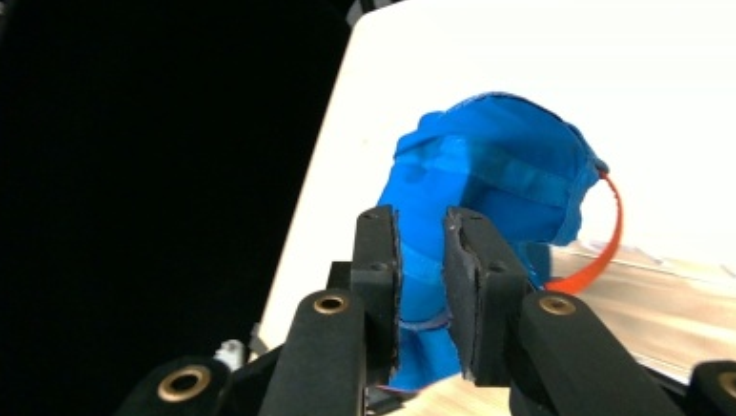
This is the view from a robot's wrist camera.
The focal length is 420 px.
Question: Of the spot at pixel 357,86 and the spot at pixel 271,98, which lies nearer to the camera?
Answer: the spot at pixel 357,86

Question: I'd like the distance from the camera to the spot at pixel 271,237. I need it in m.
Answer: approximately 1.33m

Question: Distance, the spot at pixel 258,178 to the spot at pixel 271,98? I need it in m.
Answer: approximately 0.25m

Question: Which one is deeper in the image, the spot at pixel 98,60 or the spot at pixel 258,178?
Answer: the spot at pixel 258,178

